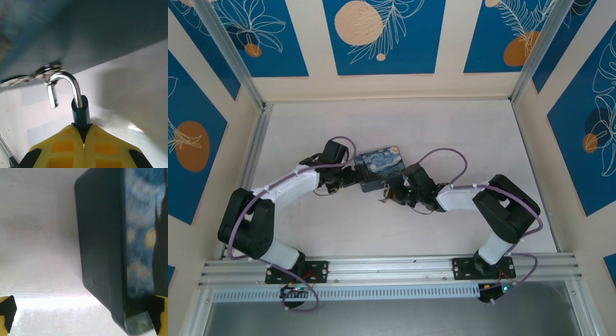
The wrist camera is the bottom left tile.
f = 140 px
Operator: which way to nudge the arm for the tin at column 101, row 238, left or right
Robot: right
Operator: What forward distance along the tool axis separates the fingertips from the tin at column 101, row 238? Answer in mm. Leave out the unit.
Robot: 23
